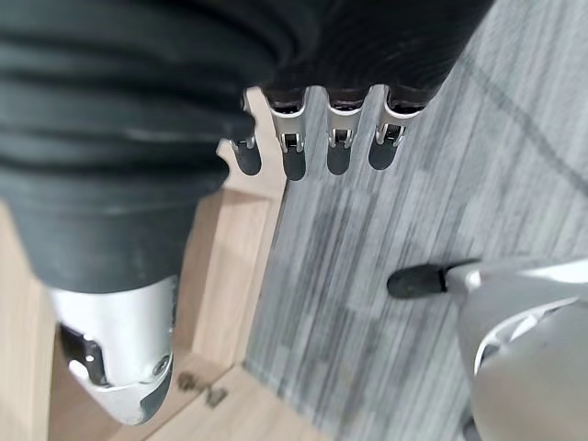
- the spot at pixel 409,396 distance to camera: 0.624 m.
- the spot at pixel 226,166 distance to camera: 0.071 m.
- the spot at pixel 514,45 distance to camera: 0.504 m.
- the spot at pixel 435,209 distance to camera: 0.570 m.
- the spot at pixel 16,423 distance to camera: 0.276 m.
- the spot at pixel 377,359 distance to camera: 0.639 m.
